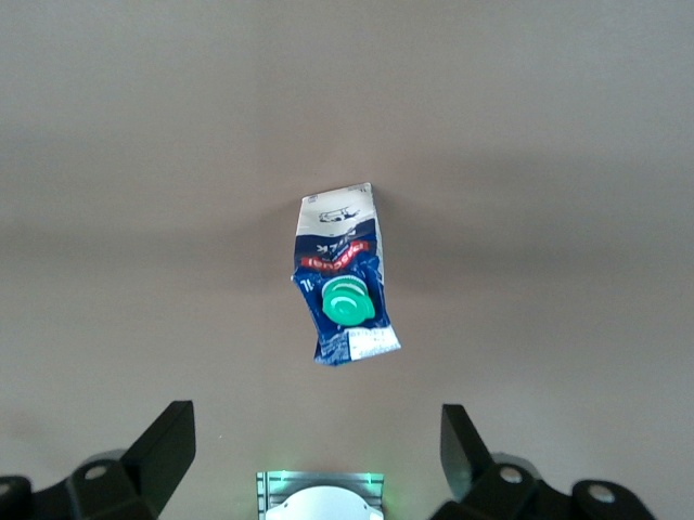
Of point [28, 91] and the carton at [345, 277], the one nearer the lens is the carton at [345, 277].
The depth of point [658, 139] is 0.431 m.
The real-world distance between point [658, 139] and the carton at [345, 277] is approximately 0.382 m.
